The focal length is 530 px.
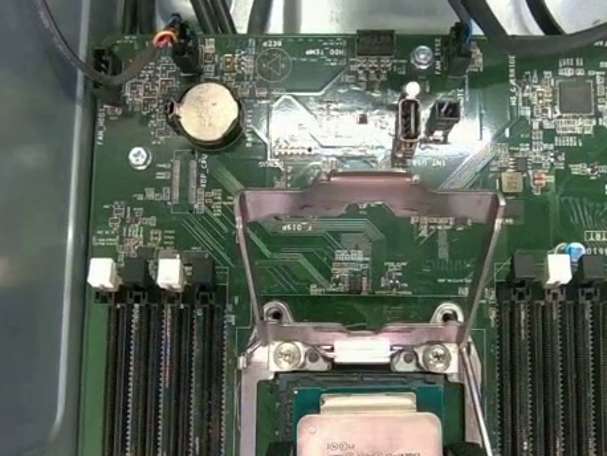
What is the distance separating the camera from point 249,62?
0.610 feet

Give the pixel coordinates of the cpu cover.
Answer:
[316, 190]

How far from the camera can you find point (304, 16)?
0.20 metres

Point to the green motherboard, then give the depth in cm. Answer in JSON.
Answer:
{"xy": [316, 110], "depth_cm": 18.1}

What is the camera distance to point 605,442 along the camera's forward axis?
15.2cm

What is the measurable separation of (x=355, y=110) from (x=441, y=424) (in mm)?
106

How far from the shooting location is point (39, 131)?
0.16 m

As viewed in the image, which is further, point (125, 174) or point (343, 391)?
point (125, 174)

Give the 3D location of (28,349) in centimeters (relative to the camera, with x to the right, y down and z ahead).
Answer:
(-7.7, 3.4, 15.0)

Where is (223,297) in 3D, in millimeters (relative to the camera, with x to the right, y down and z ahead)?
(-26, 23, 172)

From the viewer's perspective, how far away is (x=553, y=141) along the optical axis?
0.17 m

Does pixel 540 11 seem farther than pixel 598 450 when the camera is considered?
Yes

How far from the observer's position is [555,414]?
0.16m

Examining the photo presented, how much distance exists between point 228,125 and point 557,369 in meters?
0.13

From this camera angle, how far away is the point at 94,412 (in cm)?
16.9

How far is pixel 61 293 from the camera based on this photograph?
168mm

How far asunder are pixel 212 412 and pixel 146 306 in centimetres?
4.0

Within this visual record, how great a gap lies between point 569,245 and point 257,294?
3.96 inches
